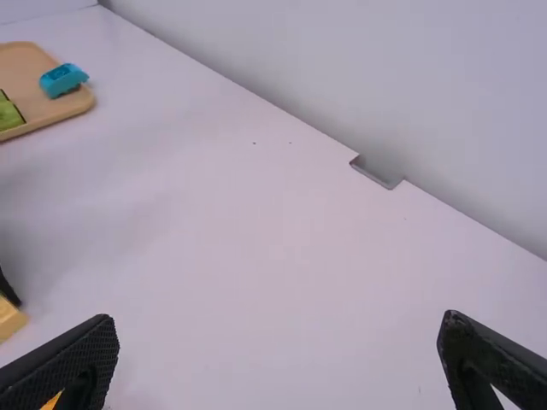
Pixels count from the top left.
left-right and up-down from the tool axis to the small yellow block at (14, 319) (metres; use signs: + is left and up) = 0.204, -0.117
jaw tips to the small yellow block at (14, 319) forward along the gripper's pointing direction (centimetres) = 12.3
